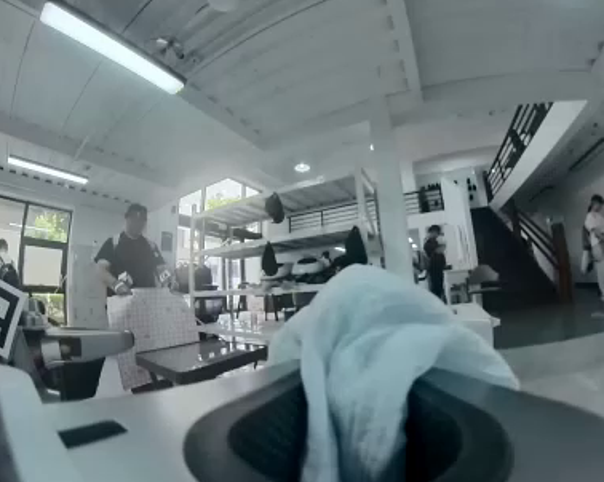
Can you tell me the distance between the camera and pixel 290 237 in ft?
6.50

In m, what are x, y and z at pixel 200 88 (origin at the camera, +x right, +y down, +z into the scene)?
(-1.052, -1.466, 2.128)

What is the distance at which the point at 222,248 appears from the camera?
2350mm

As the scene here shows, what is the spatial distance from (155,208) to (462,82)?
5530mm

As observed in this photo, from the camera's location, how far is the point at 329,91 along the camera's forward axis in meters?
2.21

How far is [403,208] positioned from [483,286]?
2.38m

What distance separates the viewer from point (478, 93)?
5.655ft

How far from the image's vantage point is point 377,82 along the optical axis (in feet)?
6.64

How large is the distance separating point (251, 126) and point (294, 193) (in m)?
1.26

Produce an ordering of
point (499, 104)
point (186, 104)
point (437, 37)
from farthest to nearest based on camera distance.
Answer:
point (186, 104), point (499, 104), point (437, 37)

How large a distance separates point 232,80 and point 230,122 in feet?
1.73

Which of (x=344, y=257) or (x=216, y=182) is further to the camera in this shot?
(x=216, y=182)

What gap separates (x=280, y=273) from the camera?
2.14 metres

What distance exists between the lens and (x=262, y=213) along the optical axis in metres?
2.63

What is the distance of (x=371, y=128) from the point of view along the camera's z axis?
7.272 ft

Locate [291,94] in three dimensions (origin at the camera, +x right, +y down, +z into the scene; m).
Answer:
(-0.158, -1.496, 2.280)

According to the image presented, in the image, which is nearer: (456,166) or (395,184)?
(395,184)

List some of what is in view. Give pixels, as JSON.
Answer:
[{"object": "clothing", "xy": [357, 342]}]
